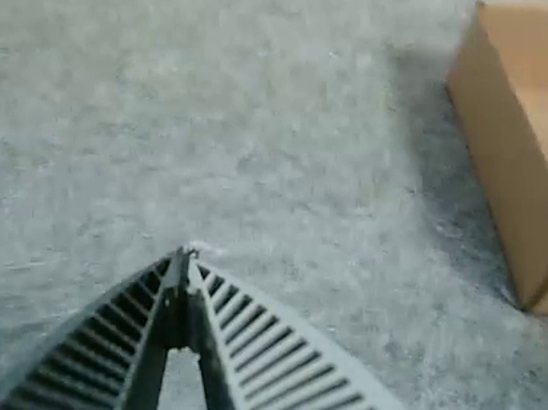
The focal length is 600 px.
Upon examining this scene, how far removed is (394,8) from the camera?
0.395m

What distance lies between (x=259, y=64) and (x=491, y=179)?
13.7 centimetres

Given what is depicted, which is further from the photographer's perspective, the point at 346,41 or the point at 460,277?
the point at 346,41

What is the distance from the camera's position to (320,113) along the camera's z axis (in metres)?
0.313

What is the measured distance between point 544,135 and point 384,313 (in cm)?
14.6

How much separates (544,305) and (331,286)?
7.8 centimetres

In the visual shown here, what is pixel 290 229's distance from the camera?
256mm

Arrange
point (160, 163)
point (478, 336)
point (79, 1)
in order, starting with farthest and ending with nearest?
point (79, 1) → point (160, 163) → point (478, 336)

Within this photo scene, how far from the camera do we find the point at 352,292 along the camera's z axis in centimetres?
23.9

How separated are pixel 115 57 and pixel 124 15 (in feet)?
0.149

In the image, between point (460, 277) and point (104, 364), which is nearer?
point (104, 364)

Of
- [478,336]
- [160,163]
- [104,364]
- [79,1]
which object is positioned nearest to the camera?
[104,364]

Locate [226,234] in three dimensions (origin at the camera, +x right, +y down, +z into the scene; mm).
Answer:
(-20, 13, 251)

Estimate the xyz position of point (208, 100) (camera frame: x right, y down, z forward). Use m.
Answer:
(-0.034, -0.055, 0.310)

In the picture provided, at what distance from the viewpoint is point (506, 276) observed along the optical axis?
254mm

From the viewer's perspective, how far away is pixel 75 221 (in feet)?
0.806

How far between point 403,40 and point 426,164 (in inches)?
4.33

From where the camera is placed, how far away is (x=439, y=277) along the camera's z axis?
0.818 feet

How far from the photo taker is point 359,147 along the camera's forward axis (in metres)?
0.298

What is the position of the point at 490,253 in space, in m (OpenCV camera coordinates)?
(0.089, 0.020, 0.261)

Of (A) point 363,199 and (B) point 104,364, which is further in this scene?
(A) point 363,199

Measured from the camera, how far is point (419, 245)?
0.260 meters

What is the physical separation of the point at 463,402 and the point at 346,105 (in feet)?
0.528
